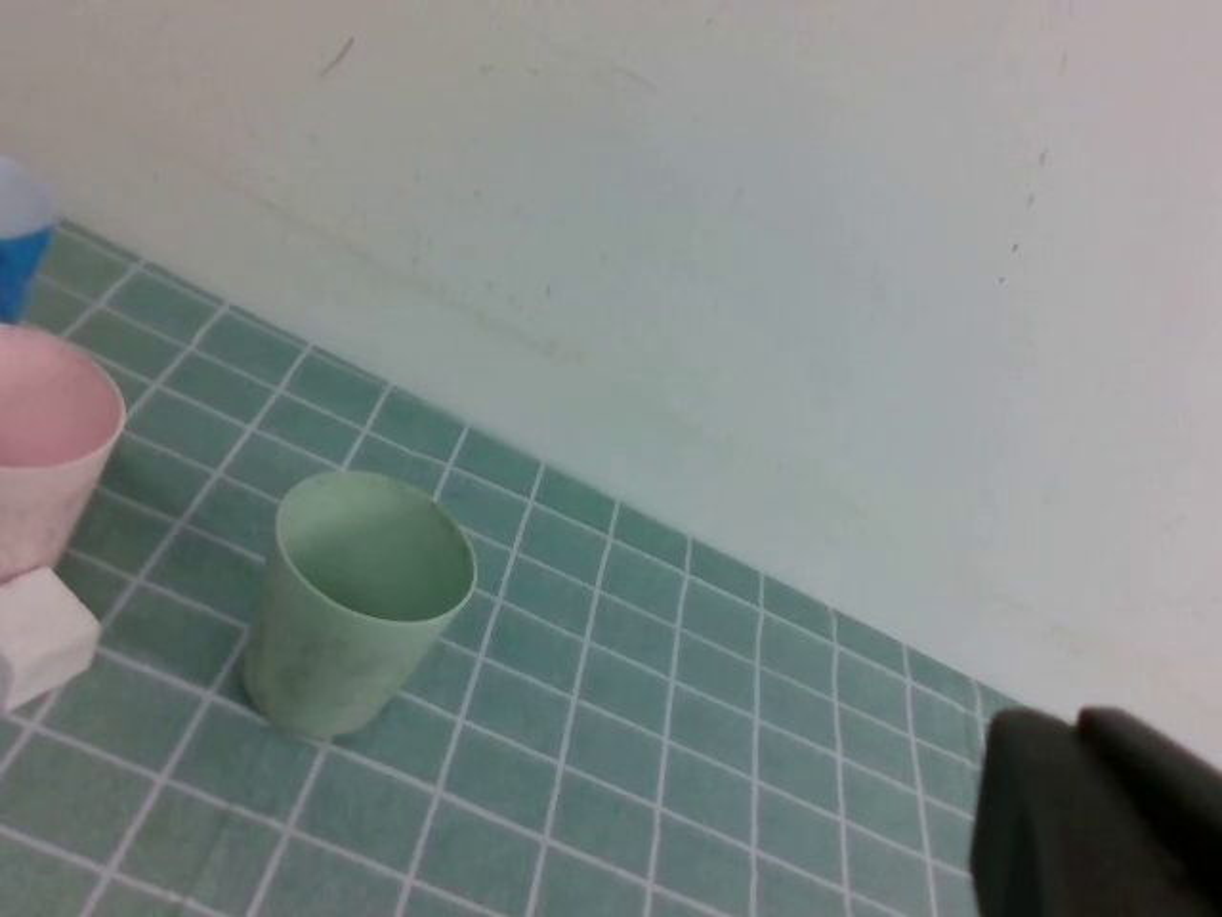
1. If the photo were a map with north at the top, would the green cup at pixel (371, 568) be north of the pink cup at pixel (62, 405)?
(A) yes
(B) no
(B) no
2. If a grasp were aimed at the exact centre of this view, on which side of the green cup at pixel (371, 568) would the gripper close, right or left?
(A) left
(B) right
(B) right
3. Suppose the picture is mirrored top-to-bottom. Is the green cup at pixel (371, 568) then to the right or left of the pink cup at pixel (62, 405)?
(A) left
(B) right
(B) right
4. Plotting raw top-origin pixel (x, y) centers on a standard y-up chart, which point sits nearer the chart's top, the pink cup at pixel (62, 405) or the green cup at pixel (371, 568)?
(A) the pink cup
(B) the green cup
(B) the green cup
